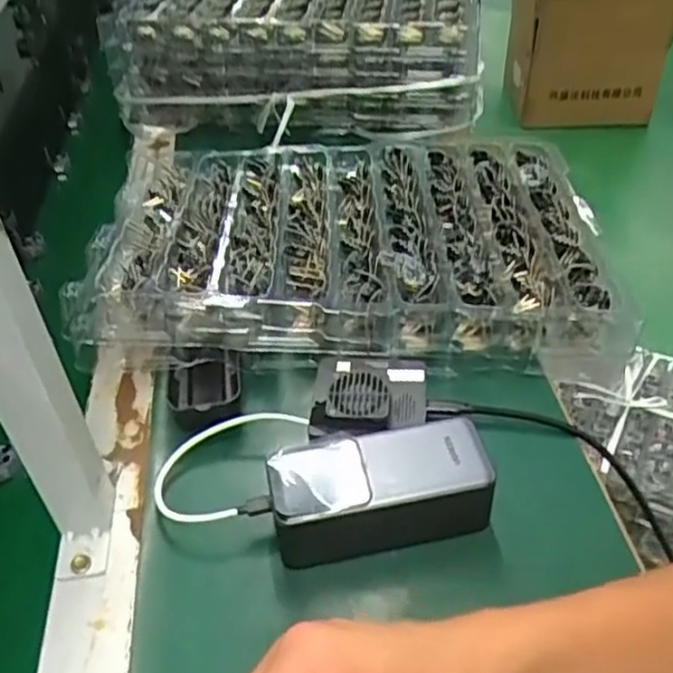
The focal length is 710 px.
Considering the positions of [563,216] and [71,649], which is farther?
[563,216]

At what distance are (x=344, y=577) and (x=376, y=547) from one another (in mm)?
28

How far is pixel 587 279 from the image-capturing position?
0.53 m

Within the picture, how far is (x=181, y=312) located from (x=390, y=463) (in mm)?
189

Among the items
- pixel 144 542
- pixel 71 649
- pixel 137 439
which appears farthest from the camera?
pixel 137 439

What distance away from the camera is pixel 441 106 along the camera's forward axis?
75.5cm

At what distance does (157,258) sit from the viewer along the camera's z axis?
534 mm

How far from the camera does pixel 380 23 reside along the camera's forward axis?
706 millimetres

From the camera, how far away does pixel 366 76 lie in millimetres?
738

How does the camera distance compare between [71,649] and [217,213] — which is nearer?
[71,649]

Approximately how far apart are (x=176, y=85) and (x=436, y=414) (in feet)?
1.68

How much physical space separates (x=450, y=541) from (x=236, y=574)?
130 mm

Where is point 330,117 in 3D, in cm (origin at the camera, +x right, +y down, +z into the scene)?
(-0.6, -24.1, 77.6)

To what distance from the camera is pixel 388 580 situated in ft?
1.42

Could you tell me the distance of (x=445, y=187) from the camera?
2.028ft

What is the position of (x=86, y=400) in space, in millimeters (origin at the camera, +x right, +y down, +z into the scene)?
(-183, 47, 518)

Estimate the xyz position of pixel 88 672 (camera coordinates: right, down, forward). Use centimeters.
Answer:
(-13.5, 18.2, 38.4)

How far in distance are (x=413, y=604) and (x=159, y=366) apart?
9.56 inches

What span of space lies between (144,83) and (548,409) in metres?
0.56

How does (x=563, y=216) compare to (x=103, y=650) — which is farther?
(x=563, y=216)

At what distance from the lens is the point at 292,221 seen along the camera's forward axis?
0.59 m

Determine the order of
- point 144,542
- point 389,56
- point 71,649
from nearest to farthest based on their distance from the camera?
point 71,649 → point 144,542 → point 389,56

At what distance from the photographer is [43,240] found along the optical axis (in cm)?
67.2
